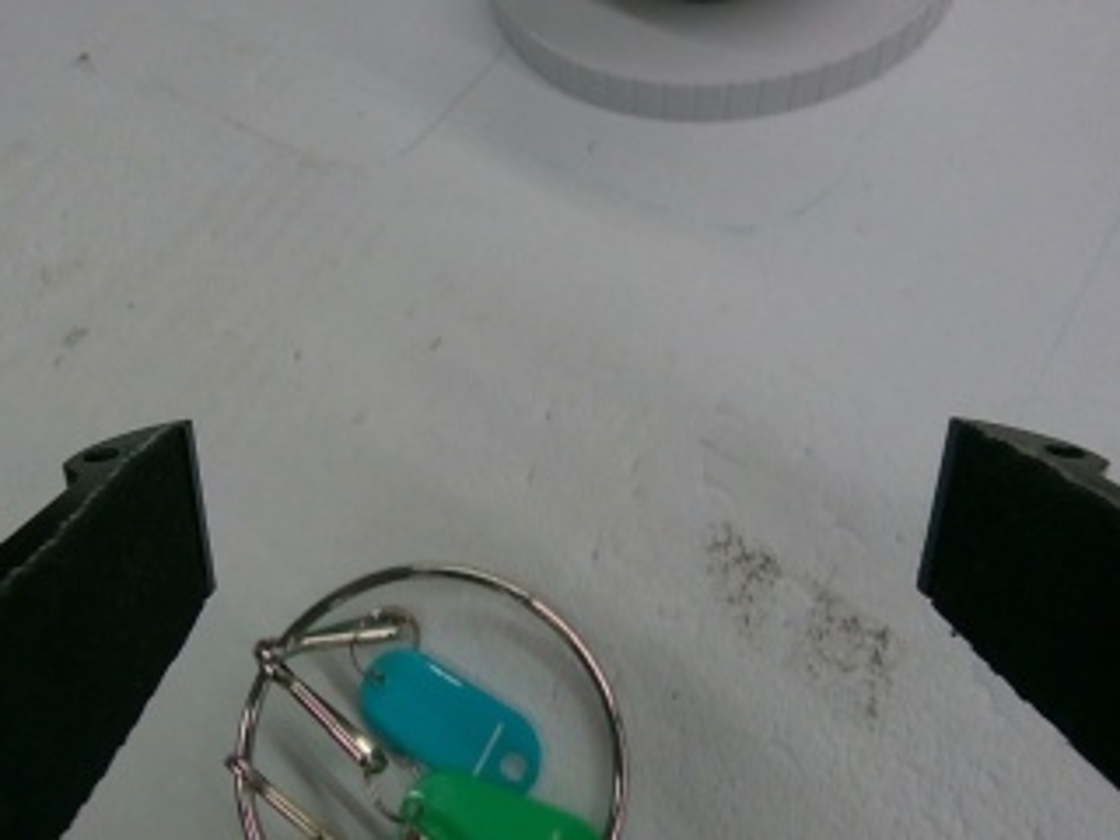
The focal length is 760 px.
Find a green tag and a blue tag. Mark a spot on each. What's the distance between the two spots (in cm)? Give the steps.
Green tag: pixel (474, 803), depth: about 17.2 cm
Blue tag: pixel (435, 715), depth: about 18.2 cm
Offset across the image: about 1.8 cm
Depth offset = 18.2 - 17.2 = 1.0 cm
Distance = sqrt(offset across the image^2 + depth offset^2) = sqrt(1.8^2 + 1.0^2) = 2.1 cm
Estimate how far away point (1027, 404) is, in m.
0.196
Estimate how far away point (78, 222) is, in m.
0.281
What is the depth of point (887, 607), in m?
0.181
